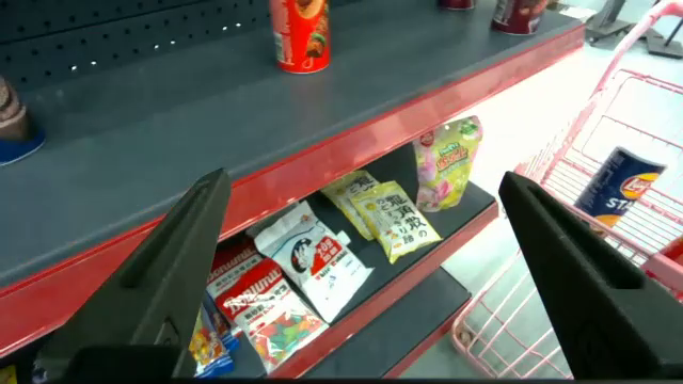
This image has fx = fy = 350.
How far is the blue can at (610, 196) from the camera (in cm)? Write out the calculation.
Real size ≈ 11.1 cm
Endpoints: (594, 218), (640, 158)
Size in the image = √((640 - 594)² + (218 - 158)²) = 76 px
Distance from the camera = focal length × real size / size in the image = 350 × 11.1 / 76 = 51.1 cm
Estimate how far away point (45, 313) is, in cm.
23.9
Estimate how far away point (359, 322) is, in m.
0.659
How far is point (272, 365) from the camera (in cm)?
57.1
